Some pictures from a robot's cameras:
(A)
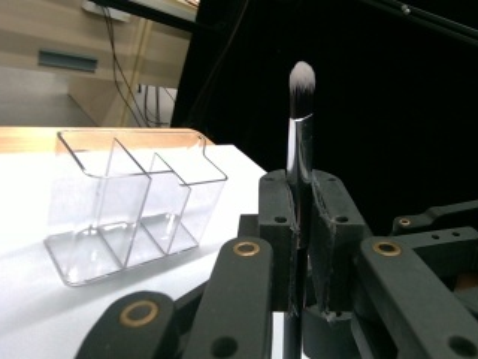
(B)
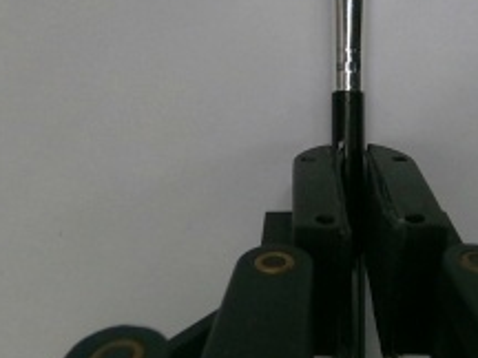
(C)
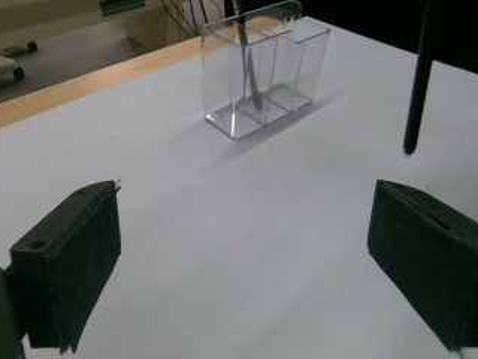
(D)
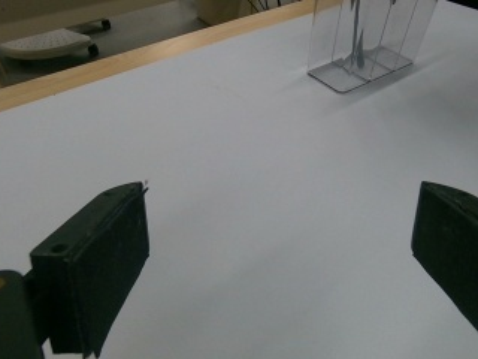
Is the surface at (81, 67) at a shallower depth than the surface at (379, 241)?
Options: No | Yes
No
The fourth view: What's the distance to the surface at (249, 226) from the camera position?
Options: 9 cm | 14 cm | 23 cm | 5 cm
23 cm
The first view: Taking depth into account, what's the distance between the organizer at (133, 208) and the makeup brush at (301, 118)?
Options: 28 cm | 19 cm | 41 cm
19 cm
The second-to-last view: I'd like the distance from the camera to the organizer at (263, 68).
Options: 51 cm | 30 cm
30 cm
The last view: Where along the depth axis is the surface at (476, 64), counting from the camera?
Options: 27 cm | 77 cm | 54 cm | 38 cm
38 cm
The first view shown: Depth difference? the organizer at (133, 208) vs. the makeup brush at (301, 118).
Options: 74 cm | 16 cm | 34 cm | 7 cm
16 cm
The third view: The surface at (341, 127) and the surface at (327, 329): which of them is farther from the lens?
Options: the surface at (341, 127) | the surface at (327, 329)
the surface at (341, 127)
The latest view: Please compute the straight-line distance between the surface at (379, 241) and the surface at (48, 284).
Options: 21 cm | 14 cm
21 cm
